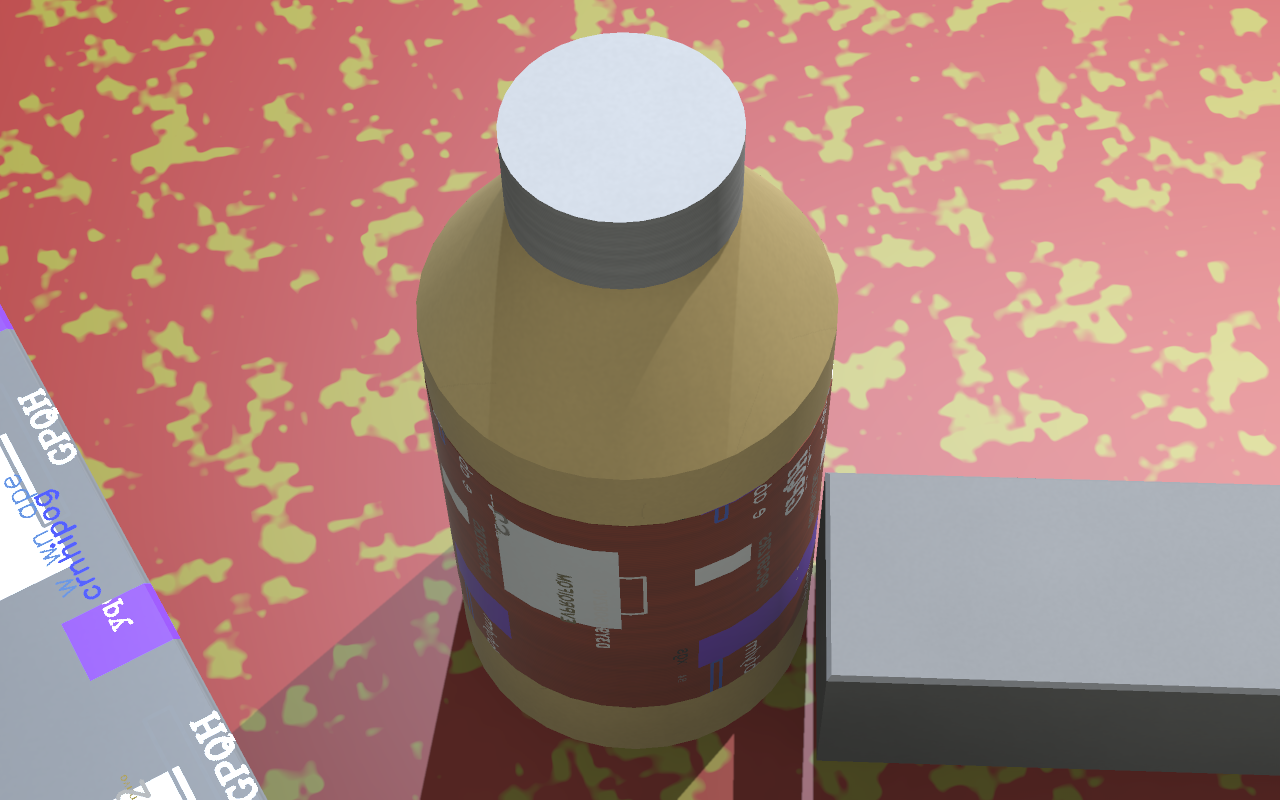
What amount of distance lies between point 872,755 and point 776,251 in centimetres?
9.6

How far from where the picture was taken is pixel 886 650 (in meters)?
0.32

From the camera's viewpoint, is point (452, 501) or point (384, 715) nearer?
point (452, 501)

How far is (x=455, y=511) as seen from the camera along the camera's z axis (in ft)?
1.02

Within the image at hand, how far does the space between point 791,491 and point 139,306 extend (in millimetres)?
148

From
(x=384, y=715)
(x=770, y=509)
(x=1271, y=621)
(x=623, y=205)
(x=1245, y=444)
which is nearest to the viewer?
(x=623, y=205)

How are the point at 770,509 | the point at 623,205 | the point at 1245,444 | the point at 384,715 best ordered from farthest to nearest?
the point at 1245,444, the point at 384,715, the point at 770,509, the point at 623,205

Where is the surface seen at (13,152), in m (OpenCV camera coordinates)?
(-0.119, -0.047, 0.412)

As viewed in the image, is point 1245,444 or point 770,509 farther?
point 1245,444

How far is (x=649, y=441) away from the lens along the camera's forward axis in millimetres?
273

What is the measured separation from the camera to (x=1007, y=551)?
327mm

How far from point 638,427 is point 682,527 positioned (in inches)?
0.80

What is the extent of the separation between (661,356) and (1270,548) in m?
0.11

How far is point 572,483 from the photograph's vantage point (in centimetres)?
27.7

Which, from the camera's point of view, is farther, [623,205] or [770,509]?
[770,509]

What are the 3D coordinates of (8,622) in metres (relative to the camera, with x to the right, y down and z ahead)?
(-0.079, 0.028, 0.272)

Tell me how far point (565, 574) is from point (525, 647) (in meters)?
0.03

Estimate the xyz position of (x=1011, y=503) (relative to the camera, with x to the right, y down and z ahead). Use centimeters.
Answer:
(5.7, 1.6, 33.2)

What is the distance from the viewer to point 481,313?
276mm

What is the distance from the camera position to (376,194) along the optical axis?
1.329 ft

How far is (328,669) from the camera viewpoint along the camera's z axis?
0.35 meters

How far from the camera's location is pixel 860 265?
39.4 centimetres
